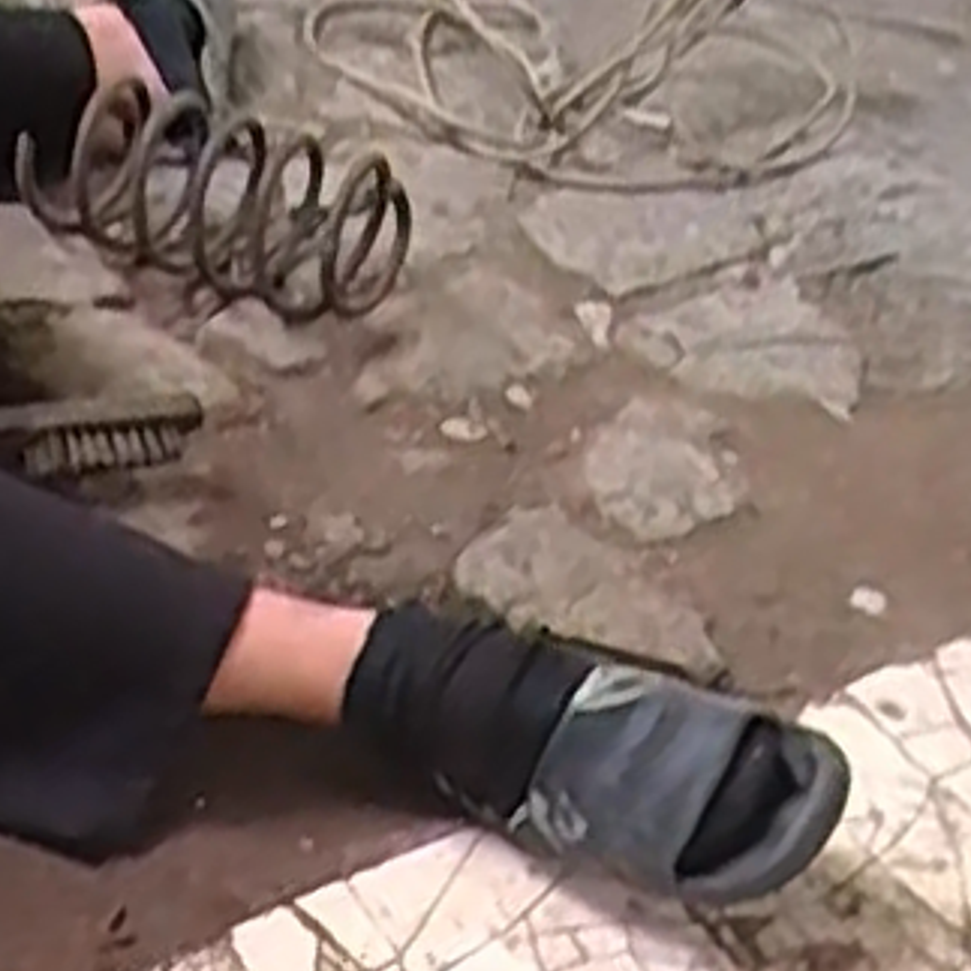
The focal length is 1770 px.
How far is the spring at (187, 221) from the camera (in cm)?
145.4
